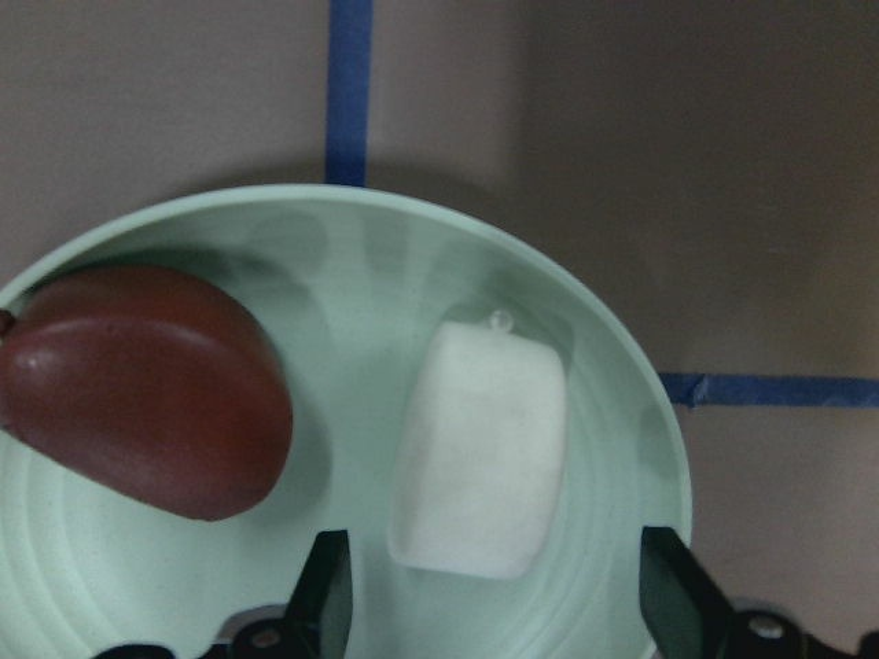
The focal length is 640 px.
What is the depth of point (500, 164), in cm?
16.3
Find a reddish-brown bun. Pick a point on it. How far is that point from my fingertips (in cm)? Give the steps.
Where the fingertips would meet: pixel (492, 560), depth: about 16.0 cm
Reddish-brown bun: pixel (144, 405), depth: about 12.7 cm
Forward = object depth - fingertip depth = 12.7 - 16.0 = -3.3 cm
Right of the fingertips: about -7.2 cm
Down from the fingertips: about -4.3 cm
Distance = sqrt(forward^2 + right^2 + down^2) = sqrt((-3.3)^2 + (-7.2)^2 + (-4.3)^2) = 9.0 cm
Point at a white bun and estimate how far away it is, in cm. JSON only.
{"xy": [482, 468], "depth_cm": 15.3}
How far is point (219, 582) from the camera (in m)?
0.189
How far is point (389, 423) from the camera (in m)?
0.179
